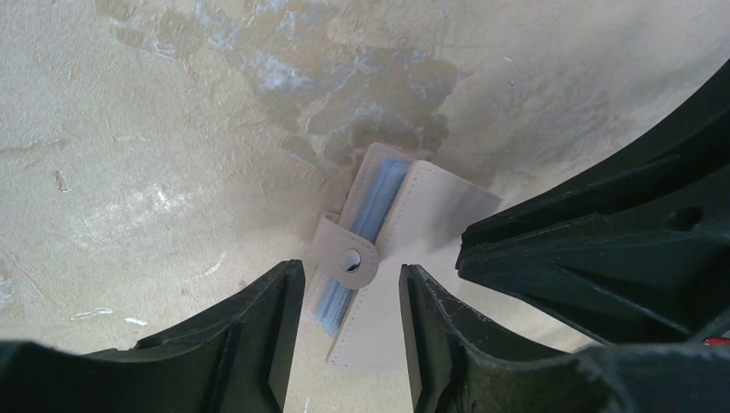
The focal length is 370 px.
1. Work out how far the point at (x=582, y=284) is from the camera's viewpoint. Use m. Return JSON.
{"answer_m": 0.136}
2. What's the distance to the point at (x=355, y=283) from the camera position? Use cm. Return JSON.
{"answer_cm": 15.8}
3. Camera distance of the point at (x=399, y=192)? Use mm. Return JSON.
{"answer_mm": 163}
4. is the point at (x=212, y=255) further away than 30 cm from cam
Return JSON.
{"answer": false}
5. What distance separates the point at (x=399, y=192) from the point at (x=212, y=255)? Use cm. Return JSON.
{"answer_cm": 9.9}
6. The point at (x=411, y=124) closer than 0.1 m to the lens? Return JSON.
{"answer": false}
